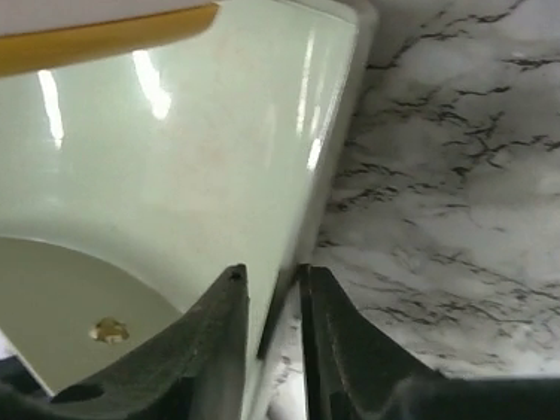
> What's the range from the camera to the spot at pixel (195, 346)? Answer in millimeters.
94
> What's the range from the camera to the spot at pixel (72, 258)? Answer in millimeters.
302
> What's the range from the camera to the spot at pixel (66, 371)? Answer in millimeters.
239
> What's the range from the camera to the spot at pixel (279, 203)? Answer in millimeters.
231
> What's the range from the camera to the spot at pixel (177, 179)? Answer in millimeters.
268
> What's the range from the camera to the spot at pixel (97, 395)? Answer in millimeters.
74
